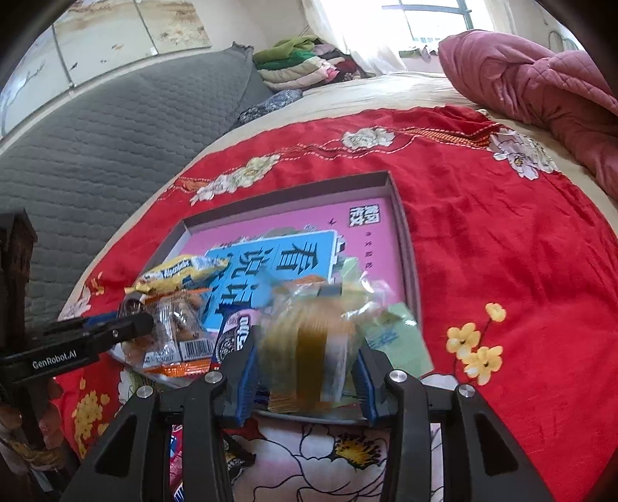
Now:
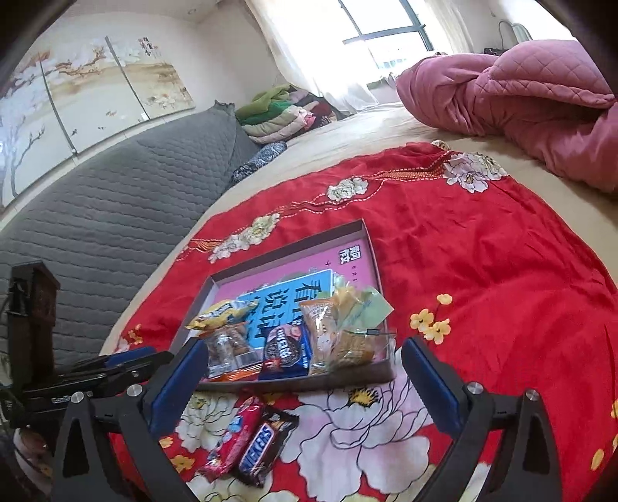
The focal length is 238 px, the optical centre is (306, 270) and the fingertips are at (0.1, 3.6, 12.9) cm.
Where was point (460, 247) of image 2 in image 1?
[517, 239]
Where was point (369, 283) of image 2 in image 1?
[389, 262]
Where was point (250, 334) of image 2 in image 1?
[210, 307]
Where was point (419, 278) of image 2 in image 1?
[464, 270]
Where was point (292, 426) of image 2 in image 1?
[245, 464]
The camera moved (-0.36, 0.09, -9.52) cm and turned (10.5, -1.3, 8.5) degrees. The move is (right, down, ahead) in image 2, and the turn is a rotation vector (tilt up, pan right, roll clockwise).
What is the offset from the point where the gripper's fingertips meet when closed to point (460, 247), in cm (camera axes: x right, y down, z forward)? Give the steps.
Match in image 1: (517, 239)
Lens distortion: too large to triangulate
Estimated depth ≈ 23.7 cm
Right of the camera ≈ 18.3 cm
Down from the camera ≈ -2.7 cm
Offset = (right, down, depth) - fingertips = (18.3, -2.7, 23.7) - (0.1, 3.6, 12.9) = (18.2, -6.3, 10.8) cm
Between the fingers? no
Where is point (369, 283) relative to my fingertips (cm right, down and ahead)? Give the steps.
Match in image 1: (389, 262)
Lens distortion: small
With the camera's turn undone = (389, 262) rotated by (-10.5, 1.3, -8.5) degrees = (397, 293)
Parallax in x = 397 - 369 = 28 px
Pixels from centre = 397 - 306 = 91 px
Depth = (focal length × move right - pixels from centre × move ahead) / parallax = (238 × (-0.36) - 91 × (-9.52)) / 28 = (-85.68 - (-866.32)) / 28 = 780.64 / 28 = 27.9 cm
Right of the camera ≈ 7.6 cm
Down from the camera ≈ 1.6 cm
Offset = (right, down, depth) - fingertips = (7.6, 1.6, 27.9) - (0.1, 3.6, 12.9) = (7.5, -2.0, 15.0) cm
Between the fingers? no
